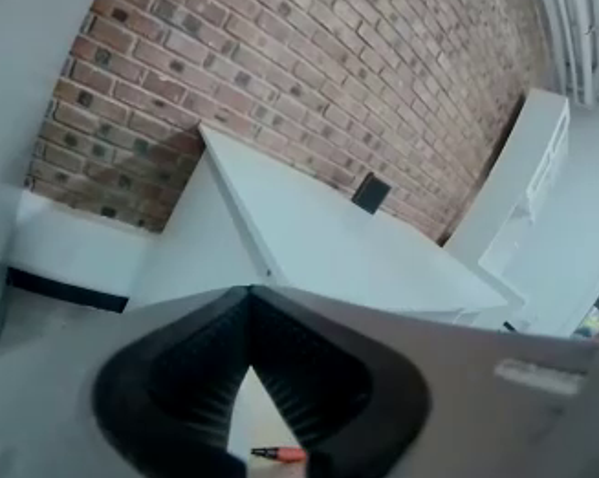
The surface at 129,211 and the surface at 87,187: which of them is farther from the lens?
the surface at 129,211
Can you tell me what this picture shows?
A tilted wide-angle view past dark gripper fingers shows a pale, flat-sided structure with a small black object on it, in front of a reddish-brown brick wall, with a red and black item visible between the fingers.
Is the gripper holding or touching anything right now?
A small red and black item shows between the fingertips, but it isn't clear whether they are touching it.
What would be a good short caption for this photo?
Gripper's view of a brick-walled room
